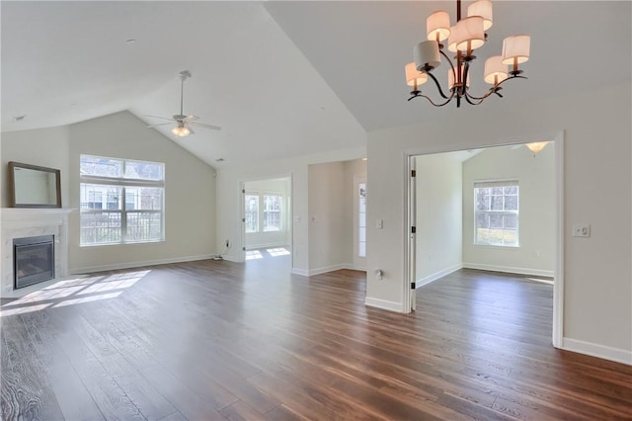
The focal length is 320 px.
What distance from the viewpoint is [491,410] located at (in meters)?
2.10

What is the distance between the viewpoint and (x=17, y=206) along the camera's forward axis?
548cm

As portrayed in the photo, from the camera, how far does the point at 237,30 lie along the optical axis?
3590mm

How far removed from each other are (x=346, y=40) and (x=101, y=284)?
5.78 m

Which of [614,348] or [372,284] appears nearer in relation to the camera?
[614,348]

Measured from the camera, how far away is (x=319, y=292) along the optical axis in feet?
17.0

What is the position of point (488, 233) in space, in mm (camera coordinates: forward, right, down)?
(7172, 3912, 527)

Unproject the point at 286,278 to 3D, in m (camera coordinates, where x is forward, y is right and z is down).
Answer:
(6.28, -0.58, 1.34)

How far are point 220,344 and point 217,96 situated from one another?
4.05m

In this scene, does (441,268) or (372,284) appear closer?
(372,284)

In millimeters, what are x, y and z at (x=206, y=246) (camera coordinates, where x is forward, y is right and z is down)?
(8828, -3049, 1007)

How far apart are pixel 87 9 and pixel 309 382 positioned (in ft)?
10.5

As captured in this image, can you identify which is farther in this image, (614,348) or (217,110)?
(217,110)

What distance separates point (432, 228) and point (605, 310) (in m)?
3.24

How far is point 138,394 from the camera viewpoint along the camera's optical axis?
7.46 ft

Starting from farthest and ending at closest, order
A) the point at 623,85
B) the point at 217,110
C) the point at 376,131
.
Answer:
1. the point at 217,110
2. the point at 376,131
3. the point at 623,85

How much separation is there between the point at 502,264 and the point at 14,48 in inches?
321

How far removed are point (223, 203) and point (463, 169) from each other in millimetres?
6229

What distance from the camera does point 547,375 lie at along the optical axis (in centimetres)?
254

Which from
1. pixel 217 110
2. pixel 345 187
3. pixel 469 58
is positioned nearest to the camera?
pixel 469 58

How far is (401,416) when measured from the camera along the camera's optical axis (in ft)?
6.66

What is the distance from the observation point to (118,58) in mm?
3352

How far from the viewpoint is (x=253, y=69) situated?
14.7 feet
